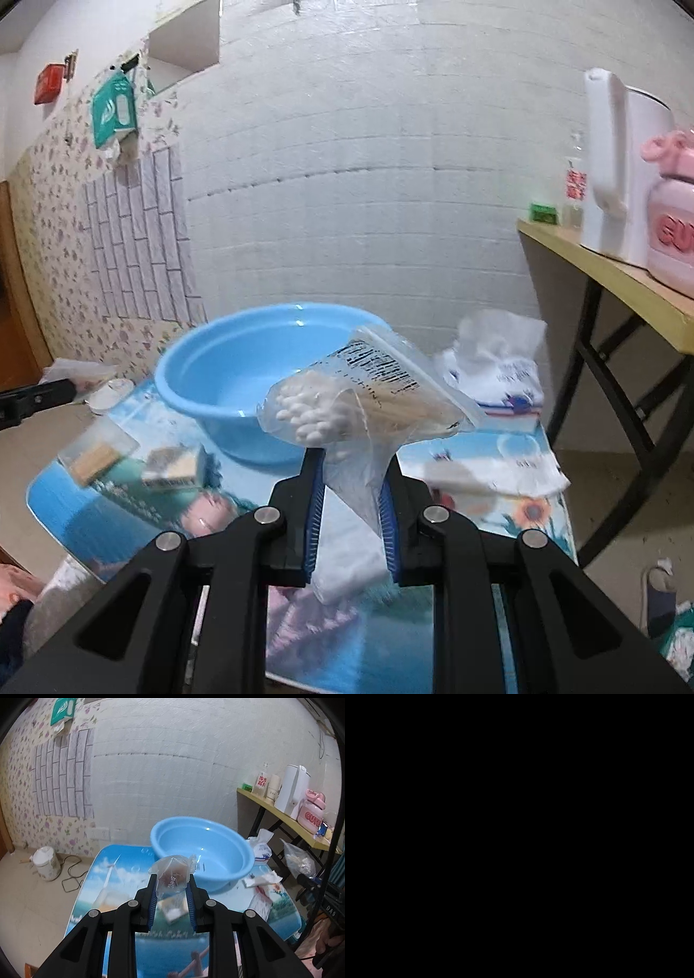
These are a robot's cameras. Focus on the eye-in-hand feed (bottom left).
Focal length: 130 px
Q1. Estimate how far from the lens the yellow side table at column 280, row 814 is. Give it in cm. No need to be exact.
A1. About 38cm

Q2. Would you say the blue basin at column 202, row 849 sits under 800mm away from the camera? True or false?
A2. True

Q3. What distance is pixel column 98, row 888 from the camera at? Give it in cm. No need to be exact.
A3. About 25cm

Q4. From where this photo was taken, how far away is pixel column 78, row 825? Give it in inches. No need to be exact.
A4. About 30in

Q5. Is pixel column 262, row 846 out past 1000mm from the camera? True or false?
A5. False

